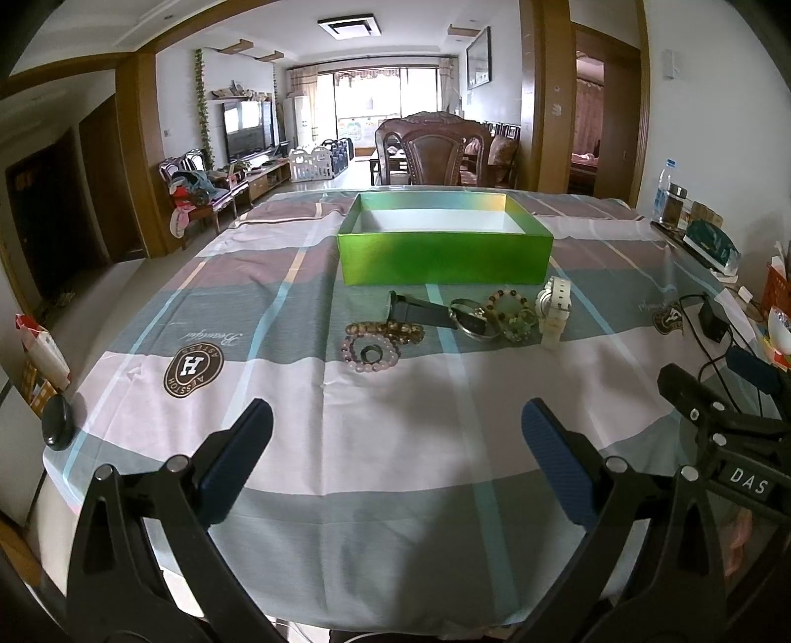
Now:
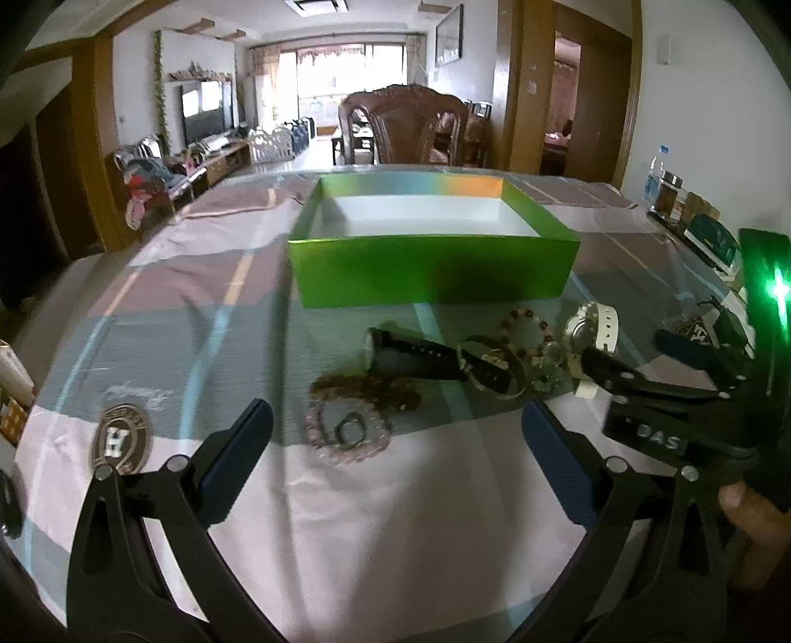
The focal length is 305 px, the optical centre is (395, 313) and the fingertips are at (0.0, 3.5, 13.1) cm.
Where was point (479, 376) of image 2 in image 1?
[464, 324]
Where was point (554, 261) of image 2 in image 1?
[534, 253]
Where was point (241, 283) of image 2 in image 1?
[297, 269]
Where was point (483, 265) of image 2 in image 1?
[481, 257]
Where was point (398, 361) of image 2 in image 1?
[408, 313]
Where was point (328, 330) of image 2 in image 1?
[363, 299]
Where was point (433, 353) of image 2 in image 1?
[432, 308]
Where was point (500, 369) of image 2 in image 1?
[479, 319]
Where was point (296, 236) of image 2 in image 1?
[340, 233]
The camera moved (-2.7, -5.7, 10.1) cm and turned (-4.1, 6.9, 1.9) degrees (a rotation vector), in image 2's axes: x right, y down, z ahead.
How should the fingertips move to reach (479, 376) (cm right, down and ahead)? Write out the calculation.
Same point in image 1: (464, 324)
Lens distortion: small
Corrected for the turn = (464, 324) rotated by (4.1, -6.9, -1.9) degrees = (426, 300)
Parallax in y = 300 − 376 = -76 px
Pixels from centre = 300 − 313 = -13 px
Depth = (focal length × move down − pixels from centre × move ahead) ÷ parallax = (305 × (-5.7) − (-13) × 10.1) ÷ (-76) = (-1738.5 − (-131.3)) ÷ (-76) = -1607.2 ÷ (-76) = 21.1 cm
Right of the camera ≈ 6.1 cm
Down from the camera ≈ 4.6 cm
From the fingertips = (right, down, depth) − fingertips = (6.1, 4.6, 21.1) − (0.0, 3.5, 13.1) = (6.1, 1.1, 8.0) cm
If I closed now, would that point be between the fingertips? no
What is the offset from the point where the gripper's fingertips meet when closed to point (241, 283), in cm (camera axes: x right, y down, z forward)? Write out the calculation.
Same point in image 1: (297, 269)
Lens distortion: small
Corrected for the turn = (297, 269) rotated by (4.1, -6.9, -1.9) degrees = (251, 248)
Parallax in y = 248 − 283 = -35 px
Pixels from centre = 248 − 313 = -65 px
Depth = (focal length × move down − pixels from centre × move ahead) ÷ parallax = (305 × (-5.7) − (-65) × 10.1) ÷ (-35) = (-1738.5 − (-656.5)) ÷ (-35) = -1082 ÷ (-35) = 30.9 cm
Right of the camera ≈ -17.3 cm
Down from the camera ≈ -3.4 cm
From the fingertips = (right, down, depth) − fingertips = (-17.3, -3.4, 30.9) − (0.0, 3.5, 13.1) = (-17.3, -6.9, 17.8) cm
If I closed now, would that point be between the fingertips? no
